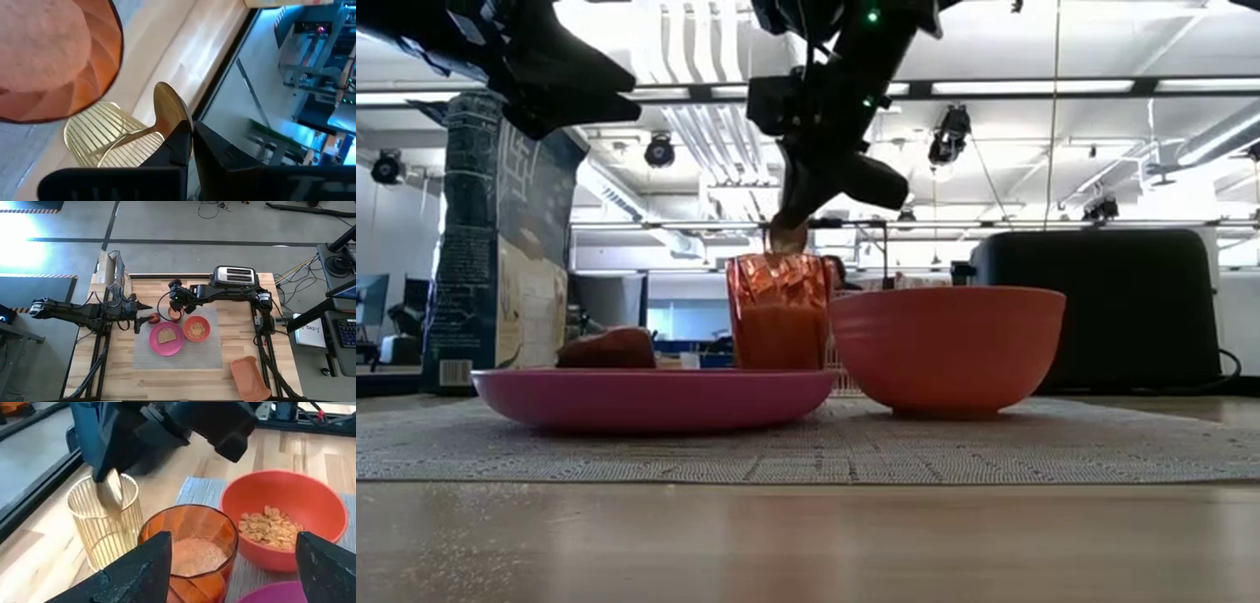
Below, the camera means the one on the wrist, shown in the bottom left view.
fingertips to the gold spoon near (112,489) under 26 cm?
A. No
B. Yes
Answer: B
